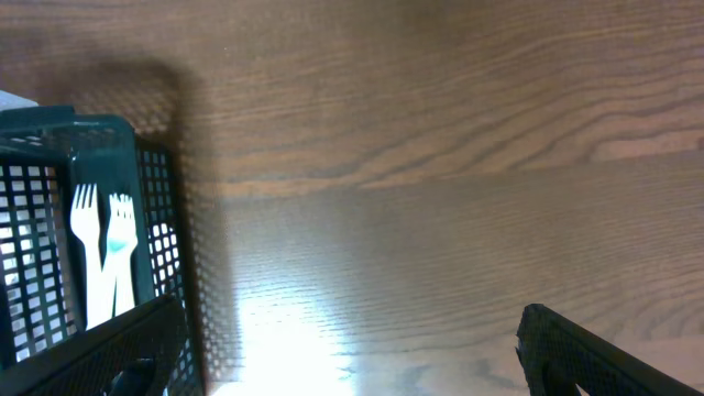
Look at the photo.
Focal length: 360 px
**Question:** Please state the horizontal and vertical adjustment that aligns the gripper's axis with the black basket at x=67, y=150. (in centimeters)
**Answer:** 25.8 cm left, 2.4 cm down

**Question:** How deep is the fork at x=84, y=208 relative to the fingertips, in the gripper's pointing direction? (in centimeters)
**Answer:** approximately 22.6 cm

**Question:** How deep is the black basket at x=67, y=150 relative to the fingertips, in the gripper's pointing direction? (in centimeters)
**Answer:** approximately 23.6 cm

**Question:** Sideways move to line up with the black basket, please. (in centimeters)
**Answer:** 25.8 cm left

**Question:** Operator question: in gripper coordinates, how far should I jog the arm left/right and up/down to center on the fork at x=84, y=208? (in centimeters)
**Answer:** 25.2 cm left, 7.8 cm down

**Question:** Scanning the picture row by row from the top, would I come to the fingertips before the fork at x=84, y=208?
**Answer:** no

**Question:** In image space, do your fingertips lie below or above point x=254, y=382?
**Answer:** above

